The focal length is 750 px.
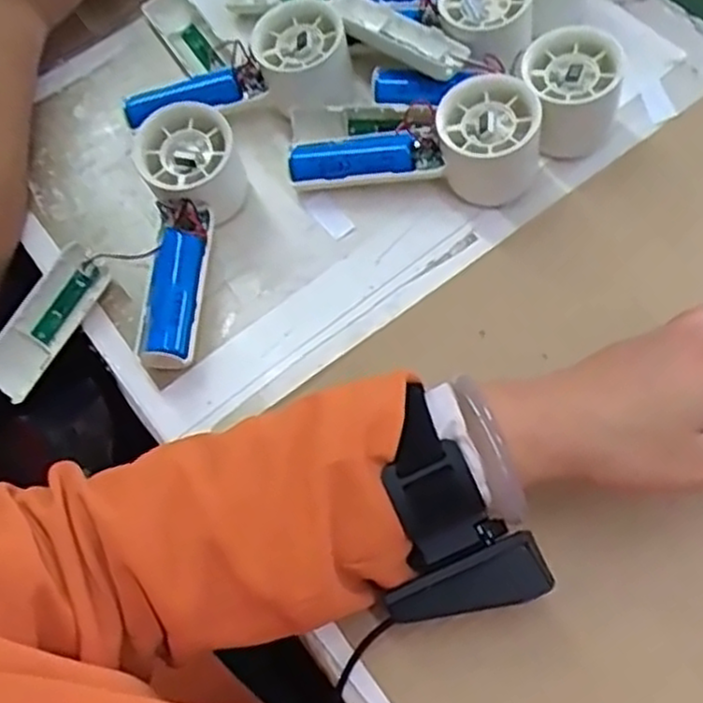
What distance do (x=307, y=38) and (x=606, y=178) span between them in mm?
201

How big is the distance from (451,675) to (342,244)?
0.245 metres

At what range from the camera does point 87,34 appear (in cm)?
54.1

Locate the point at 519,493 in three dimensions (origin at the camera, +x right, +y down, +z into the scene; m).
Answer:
(0.072, 0.061, 0.321)

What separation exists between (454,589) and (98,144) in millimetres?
363

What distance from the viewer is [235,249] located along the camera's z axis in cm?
46.1

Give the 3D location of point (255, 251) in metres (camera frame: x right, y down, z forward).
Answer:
(-0.059, -0.061, 0.458)

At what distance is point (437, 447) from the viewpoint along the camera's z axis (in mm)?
314

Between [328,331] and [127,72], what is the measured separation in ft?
0.772

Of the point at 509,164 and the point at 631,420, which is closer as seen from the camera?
the point at 631,420

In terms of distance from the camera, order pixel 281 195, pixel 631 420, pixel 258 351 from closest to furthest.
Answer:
pixel 631 420 → pixel 258 351 → pixel 281 195

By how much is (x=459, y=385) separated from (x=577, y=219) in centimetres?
17.0

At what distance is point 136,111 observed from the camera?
0.467 meters

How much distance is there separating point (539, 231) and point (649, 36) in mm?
166

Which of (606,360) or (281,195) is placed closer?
(606,360)

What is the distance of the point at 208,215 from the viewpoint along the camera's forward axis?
1.457 feet

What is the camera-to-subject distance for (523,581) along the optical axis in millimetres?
322

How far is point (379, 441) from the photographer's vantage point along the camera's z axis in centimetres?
31.2

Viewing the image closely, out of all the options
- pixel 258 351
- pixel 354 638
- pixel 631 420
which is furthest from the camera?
pixel 258 351

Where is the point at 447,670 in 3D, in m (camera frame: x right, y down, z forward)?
(0.046, 0.152, 0.356)

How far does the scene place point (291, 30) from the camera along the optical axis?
0.464 m

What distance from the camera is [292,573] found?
1.021 ft

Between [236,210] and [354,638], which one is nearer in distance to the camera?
[354,638]
